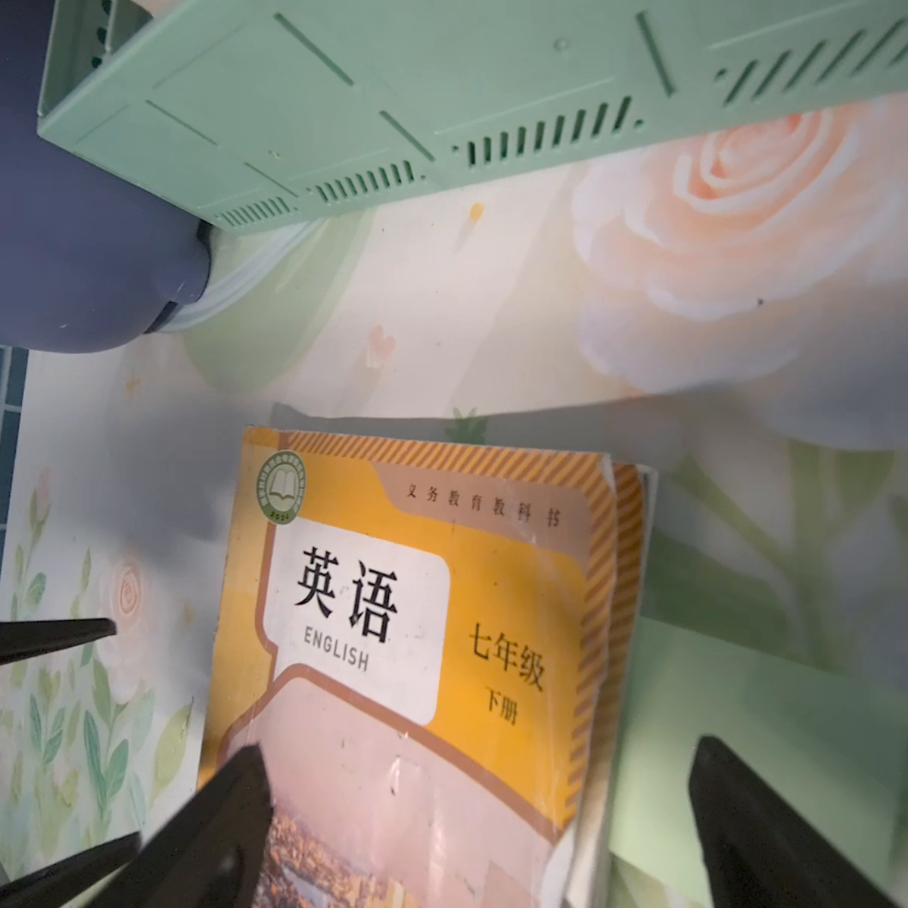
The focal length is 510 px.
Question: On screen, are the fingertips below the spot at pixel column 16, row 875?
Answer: no

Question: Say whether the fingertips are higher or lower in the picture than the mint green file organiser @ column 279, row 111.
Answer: lower

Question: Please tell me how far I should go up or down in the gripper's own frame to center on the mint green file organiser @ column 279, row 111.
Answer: up: 110 mm

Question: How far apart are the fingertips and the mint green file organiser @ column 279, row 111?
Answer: about 181 mm

